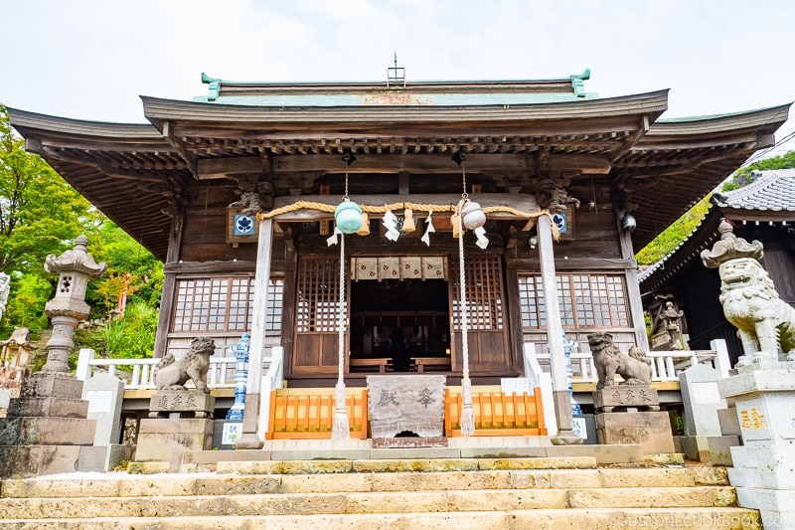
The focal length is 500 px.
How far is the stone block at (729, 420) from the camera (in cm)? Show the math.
Endpoints: (726, 408), (731, 435)
Physical size ~ 30.5 cm
Size in pixels = sqrt((731 - 726)**2 + (435 - 408)**2) = 27 px
Distance from the camera = focal length * physical size / size in pixels = 500 * 30.5 / 27 = 564.8 cm
